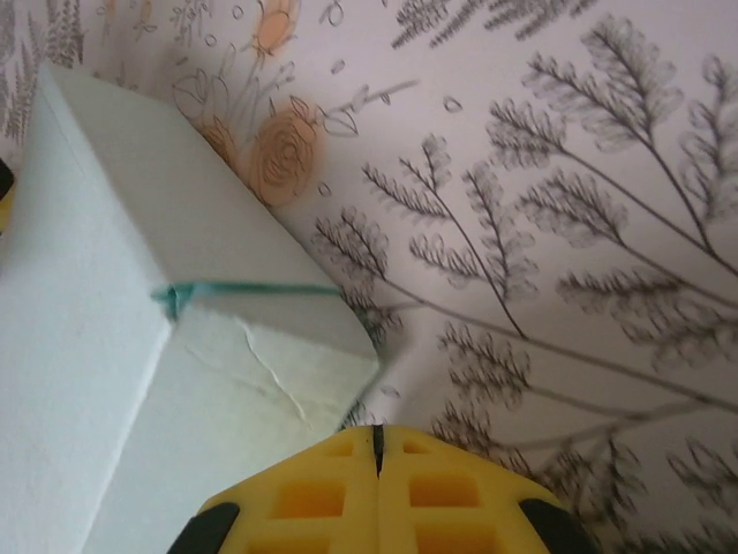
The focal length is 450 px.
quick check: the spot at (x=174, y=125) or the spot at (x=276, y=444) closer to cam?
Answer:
The spot at (x=276, y=444).
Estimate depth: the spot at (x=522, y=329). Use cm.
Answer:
7.9 cm.
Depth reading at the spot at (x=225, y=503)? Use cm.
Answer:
6.2 cm.
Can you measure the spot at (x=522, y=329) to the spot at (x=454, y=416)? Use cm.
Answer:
2.2 cm.
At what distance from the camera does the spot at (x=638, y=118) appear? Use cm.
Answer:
6.8 cm.
